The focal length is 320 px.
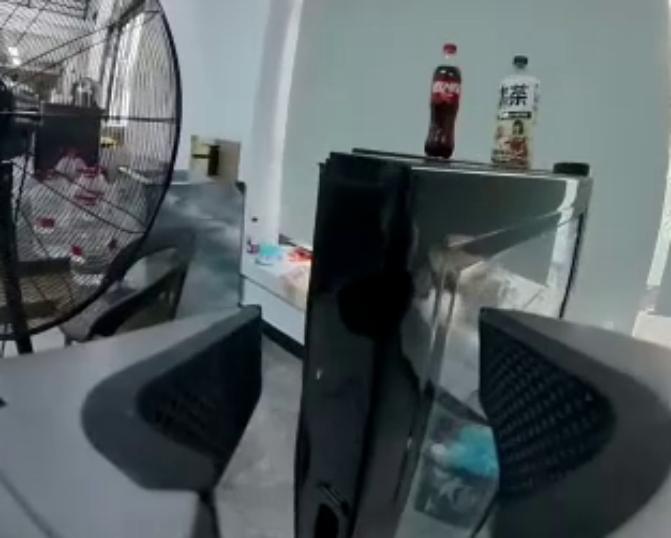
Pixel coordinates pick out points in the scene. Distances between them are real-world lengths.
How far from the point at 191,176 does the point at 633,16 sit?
212.7 centimetres

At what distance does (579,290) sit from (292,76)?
1752 millimetres

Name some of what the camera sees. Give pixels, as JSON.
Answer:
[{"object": "open fridge door", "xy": [356, 414]}]

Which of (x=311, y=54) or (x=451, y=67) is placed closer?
(x=451, y=67)

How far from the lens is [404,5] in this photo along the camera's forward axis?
42.91 inches

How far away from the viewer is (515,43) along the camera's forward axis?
87.6 cm

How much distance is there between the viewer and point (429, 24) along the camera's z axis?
1.052m

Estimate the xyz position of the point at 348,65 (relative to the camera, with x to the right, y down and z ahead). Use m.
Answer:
(0.049, -0.979, 1.364)

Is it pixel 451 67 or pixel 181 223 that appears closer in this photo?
pixel 451 67

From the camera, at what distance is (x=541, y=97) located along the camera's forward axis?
2.929ft

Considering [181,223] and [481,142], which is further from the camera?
[181,223]

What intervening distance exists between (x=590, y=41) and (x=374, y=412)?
1293mm

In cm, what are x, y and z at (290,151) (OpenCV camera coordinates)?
(-26.7, -65.4, 175.6)

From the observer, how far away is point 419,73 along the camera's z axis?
115.5 centimetres

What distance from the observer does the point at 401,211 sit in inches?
3.65

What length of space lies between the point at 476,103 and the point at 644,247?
2.624 feet

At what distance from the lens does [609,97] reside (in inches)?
29.45

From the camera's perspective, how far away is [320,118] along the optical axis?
5.125 ft
